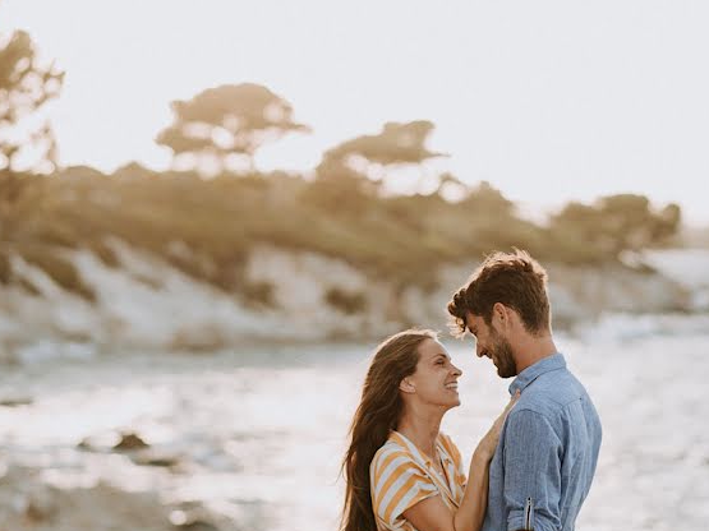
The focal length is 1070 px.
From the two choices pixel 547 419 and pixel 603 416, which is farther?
pixel 603 416

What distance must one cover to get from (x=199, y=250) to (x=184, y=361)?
46.9ft

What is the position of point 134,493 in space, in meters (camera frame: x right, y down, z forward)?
(-3.63, 3.77, 17.73)

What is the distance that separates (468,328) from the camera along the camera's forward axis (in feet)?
15.3

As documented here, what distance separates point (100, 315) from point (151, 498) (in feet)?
95.9

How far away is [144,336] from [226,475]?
27258 mm

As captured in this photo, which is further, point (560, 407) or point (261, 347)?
point (261, 347)

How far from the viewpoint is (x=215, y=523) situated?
1633cm

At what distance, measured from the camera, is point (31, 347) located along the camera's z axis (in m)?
40.1

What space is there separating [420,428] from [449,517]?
504 mm

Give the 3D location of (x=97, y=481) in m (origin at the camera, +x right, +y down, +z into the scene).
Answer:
(-4.36, 3.68, 18.22)

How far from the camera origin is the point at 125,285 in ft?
161

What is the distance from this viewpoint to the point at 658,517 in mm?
19606

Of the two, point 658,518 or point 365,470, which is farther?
point 658,518

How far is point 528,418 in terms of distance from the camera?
13.8 feet

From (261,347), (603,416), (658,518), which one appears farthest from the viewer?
(261,347)

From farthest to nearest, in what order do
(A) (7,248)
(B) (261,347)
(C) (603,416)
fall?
1. (B) (261,347)
2. (A) (7,248)
3. (C) (603,416)

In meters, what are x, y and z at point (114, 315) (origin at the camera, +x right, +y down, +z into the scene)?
(-10.38, 2.19, 46.61)

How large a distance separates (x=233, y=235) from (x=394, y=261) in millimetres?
12964

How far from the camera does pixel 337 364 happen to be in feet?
154

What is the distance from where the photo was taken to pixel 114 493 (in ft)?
57.6

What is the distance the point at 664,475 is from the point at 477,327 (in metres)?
21.0

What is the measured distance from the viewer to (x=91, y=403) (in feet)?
95.4
